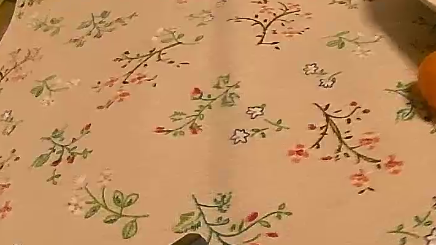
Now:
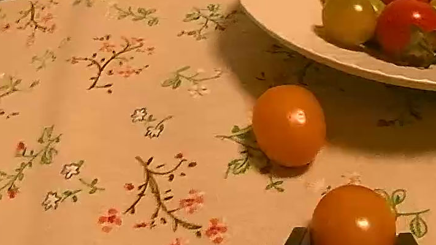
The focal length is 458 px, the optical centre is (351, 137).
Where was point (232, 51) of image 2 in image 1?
[385, 20]
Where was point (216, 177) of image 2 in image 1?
[388, 122]
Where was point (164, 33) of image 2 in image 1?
[316, 1]
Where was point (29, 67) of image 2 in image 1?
[188, 24]
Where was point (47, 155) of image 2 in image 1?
[228, 98]
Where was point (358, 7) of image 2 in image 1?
out of view
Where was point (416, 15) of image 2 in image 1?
out of view
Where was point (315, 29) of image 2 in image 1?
out of view
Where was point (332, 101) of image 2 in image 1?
out of view
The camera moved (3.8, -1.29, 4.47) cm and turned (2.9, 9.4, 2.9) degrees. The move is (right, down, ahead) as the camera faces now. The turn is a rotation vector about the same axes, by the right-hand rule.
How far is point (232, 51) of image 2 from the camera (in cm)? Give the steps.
Match in image 1: (385, 20)
Lens distortion: too large to triangulate
Estimated depth ≈ 25.6 cm
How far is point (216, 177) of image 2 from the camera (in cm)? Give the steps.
Match in image 1: (388, 122)
Lens distortion: too large to triangulate
Estimated depth ≈ 18.9 cm
